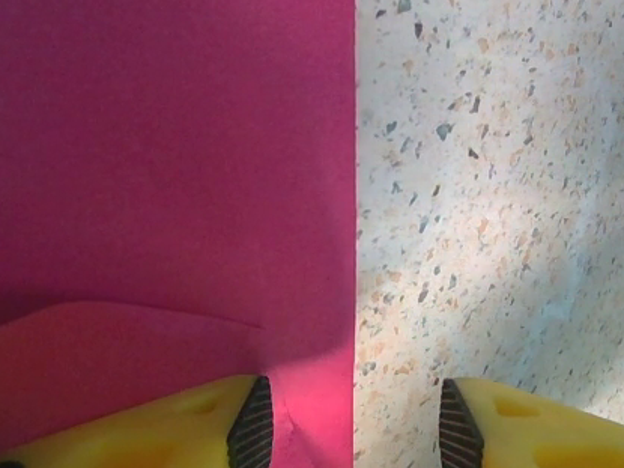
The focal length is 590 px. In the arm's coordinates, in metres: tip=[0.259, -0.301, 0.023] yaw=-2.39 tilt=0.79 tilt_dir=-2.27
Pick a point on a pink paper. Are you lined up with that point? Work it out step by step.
Pink paper: pixel (112, 92)
Going straight down, the gripper lands at: (313, 373)
Error right in the picture ~ -0.027 m
Error up in the picture ~ 0.052 m
Picture right, in the arm's axes = (cos(yaw), sin(yaw)) = (cos(-2.39), sin(-2.39)) = (-0.731, -0.683)
Picture up, in the arm's axes = (-sin(yaw), cos(yaw)) = (0.683, -0.731)
Move = error right * picture right + error up * picture up = -0.027 * (-0.731, -0.683) + 0.052 * (0.683, -0.731) = (0.055, -0.020) m
Target = tip + move = (0.259, -0.301) + (0.055, -0.020) = (0.314, -0.321) m
Length of the move = sqrt(0.055**2 + (-0.020)**2) = 0.059 m
Lined up (within 0.02 m)? 0.059 >= 0.02, so no
